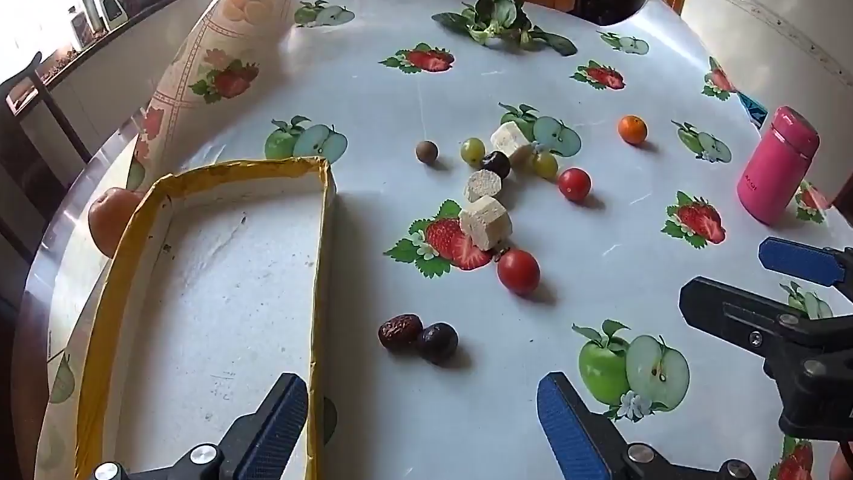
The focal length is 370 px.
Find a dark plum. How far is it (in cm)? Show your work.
Pixel: (439, 342)
Endpoints: (425, 359), (451, 326)
Size in pixels = √((451 − 425)² + (359 − 326)²) = 42 px
True size ≈ 2.7 cm
Distance = focal length × true size / size in pixels = 370 × 2.7 / 42 = 23.8 cm
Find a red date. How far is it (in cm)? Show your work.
Pixel: (399, 332)
Endpoints: (381, 343), (421, 323)
Size in pixels = √((421 − 381)² + (343 − 323)²) = 45 px
True size ≈ 3.0 cm
Distance = focal length × true size / size in pixels = 370 × 3.0 / 45 = 24.7 cm
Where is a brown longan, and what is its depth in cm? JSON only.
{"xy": [427, 152], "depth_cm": 33.9}
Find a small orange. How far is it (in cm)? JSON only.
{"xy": [632, 129], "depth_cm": 35.0}
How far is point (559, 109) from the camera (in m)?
0.388
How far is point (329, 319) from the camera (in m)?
0.262
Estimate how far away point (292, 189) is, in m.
0.324
